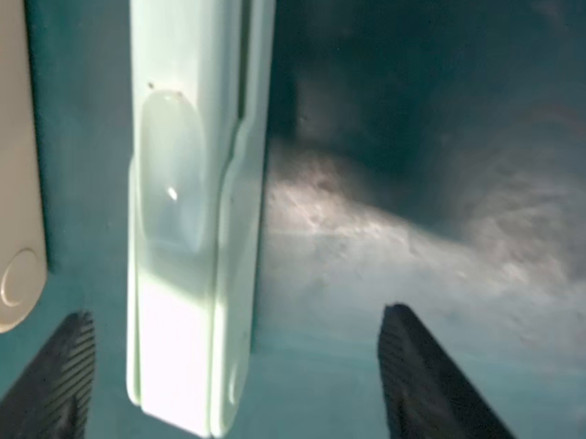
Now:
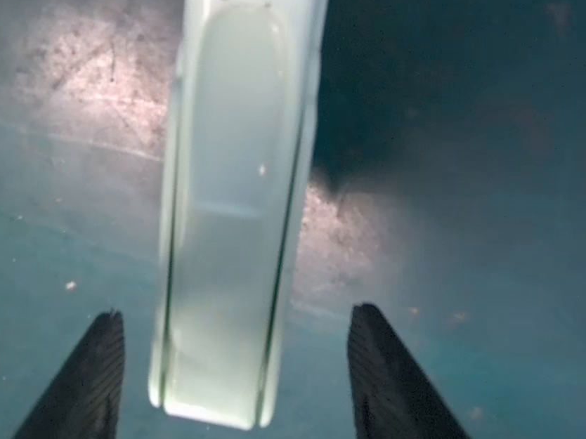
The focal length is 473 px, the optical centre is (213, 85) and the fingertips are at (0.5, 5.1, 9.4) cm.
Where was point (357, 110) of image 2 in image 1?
[394, 149]
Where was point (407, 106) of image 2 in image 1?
[438, 133]
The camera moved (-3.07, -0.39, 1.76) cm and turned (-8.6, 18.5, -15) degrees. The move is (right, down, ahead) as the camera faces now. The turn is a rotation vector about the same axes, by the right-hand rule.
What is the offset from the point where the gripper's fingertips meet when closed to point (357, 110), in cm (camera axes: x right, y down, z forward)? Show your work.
Match in image 1: (394, 149)
Lens distortion: small
Without the rotation = (394, 149) rotated by (8.6, -18.5, 15) degrees = (222, 98)
Shift in x = 222 - 357 = -135 px
Pixels from centre = 222 - 213 = 9 px
Depth = (focal length * move right - pixels from centre * move ahead) / shift = (473 * (-3.07) - 9 * 1.76) / (-135) = (-1452.11 - 15.84) / (-135) = -1467.95 / (-135) = 10.9 cm
Right of the camera = (x - centre x) * depth / focal length = (357 - 213) * 10.9 / 473 = 3.3 cm
Down from the camera = (y - centre y) * depth / focal length = (110 - 85) * 10.9 / 473 = 0.6 cm
From the fingertips = (right, down, depth) - fingertips = (3.3, 0.6, 10.9) - (0.5, 5.1, 9.4) = (2.8, -4.5, 1.5) cm
Between the fingers? no
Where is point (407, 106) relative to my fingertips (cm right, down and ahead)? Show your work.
Match in image 1: (438, 133)
Lens distortion: small
Without the rotation = (438, 133) rotated by (8.6, -18.5, 15) degrees = (262, 93)
Shift in x = 262 - 407 = -145 px
Pixels from centre = 262 - 213 = 49 px
Depth = (focal length * move right - pixels from centre * move ahead) / shift = (473 * (-3.07) - 49 * 1.76) / (-145) = (-1452.11 - 86.24) / (-145) = -1538.35 / (-145) = 10.6 cm
Right of the camera = (x - centre x) * depth / focal length = (407 - 213) * 10.6 / 473 = 4.3 cm
Down from the camera = (y - centre y) * depth / focal length = (106 - 85) * 10.6 / 473 = 0.5 cm
From the fingertips = (right, down, depth) - fingertips = (4.3, 0.5, 10.6) - (0.5, 5.1, 9.4) = (3.8, -4.6, 1.2) cm
Between the fingers? no
